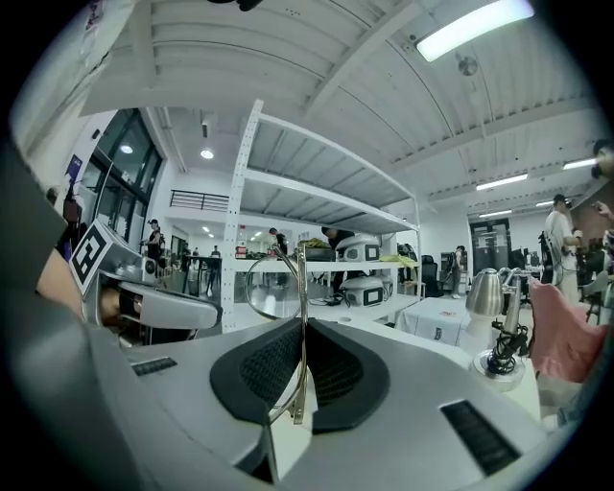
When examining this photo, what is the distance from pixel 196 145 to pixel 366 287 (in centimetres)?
623.4

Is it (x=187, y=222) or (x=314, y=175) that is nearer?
(x=314, y=175)

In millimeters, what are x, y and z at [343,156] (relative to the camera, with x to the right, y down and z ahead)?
(288, -700, 1020)

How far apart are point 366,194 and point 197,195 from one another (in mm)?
6713

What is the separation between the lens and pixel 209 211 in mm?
5497

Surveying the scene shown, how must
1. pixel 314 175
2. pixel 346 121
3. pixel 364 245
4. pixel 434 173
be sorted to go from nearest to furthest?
1. pixel 364 245
2. pixel 314 175
3. pixel 346 121
4. pixel 434 173

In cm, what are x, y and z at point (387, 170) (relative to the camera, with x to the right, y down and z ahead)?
(156.3, -147.5, 244.4)

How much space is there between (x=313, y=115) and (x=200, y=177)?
6.203m

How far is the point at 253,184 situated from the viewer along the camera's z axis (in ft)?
2.359

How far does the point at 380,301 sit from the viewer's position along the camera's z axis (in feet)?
3.924

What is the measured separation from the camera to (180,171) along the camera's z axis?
15.296ft

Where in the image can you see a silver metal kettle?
[484, 292]

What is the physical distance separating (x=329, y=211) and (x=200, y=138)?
5279mm

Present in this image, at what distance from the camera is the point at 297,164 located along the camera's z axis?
1.157 meters

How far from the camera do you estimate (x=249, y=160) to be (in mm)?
1089

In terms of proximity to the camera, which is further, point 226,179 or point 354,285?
point 226,179

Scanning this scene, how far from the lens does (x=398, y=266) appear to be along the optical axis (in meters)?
1.163

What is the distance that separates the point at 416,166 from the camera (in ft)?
7.407

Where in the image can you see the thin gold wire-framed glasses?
[302,289]
